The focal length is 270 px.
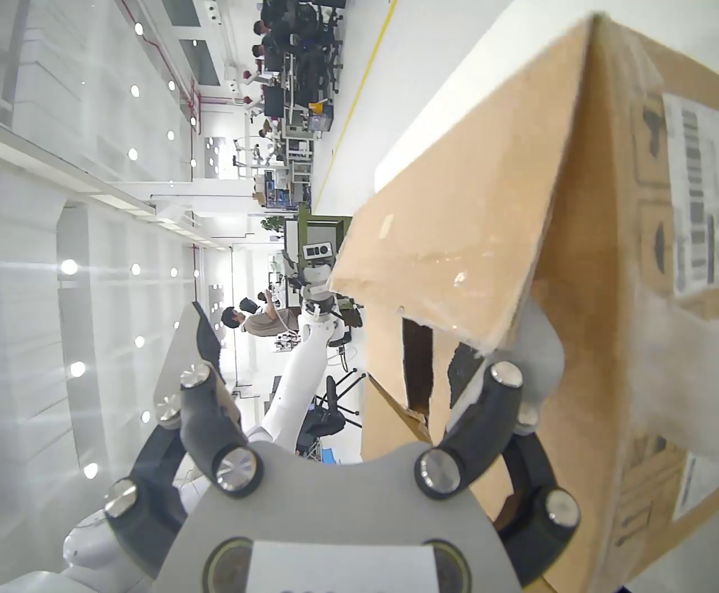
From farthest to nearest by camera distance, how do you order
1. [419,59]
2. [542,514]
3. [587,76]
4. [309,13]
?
[309,13] > [419,59] > [587,76] > [542,514]

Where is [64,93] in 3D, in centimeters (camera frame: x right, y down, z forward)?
(-371.3, -253.9, 314.6)

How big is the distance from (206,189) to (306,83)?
282.9 cm

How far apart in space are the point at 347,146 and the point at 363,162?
32.05 inches

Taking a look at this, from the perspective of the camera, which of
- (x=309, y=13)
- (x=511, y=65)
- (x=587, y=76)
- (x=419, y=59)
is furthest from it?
(x=309, y=13)

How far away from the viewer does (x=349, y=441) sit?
3752 mm

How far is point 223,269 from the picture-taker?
6703 mm

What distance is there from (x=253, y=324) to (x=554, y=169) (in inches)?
112.37

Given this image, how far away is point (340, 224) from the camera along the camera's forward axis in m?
1.890

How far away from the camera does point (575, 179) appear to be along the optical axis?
99mm

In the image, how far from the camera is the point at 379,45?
2.303 m

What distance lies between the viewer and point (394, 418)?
27.9 centimetres

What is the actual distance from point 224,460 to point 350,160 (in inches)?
142.97

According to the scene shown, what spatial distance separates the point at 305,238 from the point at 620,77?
1.726 m

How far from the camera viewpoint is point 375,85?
2436mm

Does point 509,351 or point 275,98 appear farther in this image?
point 275,98

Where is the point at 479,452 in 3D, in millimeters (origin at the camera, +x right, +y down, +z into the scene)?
(30, 38, 60)

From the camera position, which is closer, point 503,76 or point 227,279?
point 503,76

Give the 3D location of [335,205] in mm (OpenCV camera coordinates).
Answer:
(-222, -1265, 4223)

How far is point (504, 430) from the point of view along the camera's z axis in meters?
0.063

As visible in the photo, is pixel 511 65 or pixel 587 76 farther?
pixel 511 65

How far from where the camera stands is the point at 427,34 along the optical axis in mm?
1547

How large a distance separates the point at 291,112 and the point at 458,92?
4.651 m
